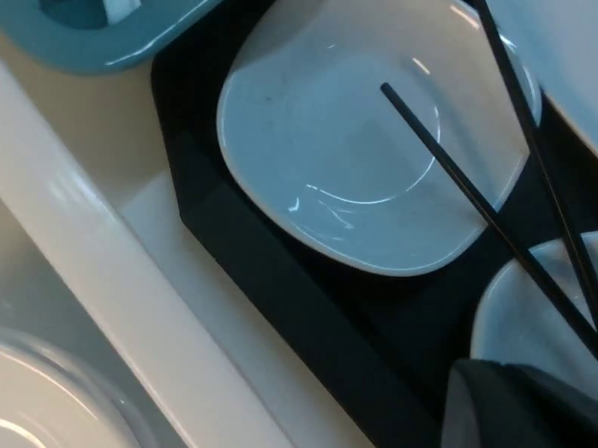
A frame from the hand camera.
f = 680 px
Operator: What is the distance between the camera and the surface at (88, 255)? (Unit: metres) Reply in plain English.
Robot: Somewhere near 0.156 m.
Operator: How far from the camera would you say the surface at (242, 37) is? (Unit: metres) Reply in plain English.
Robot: Somewhere near 0.299 m.
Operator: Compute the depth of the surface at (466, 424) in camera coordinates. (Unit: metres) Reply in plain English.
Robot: The depth is 0.101 m.
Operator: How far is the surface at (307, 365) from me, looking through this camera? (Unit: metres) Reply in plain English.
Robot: Estimated at 0.277 m.
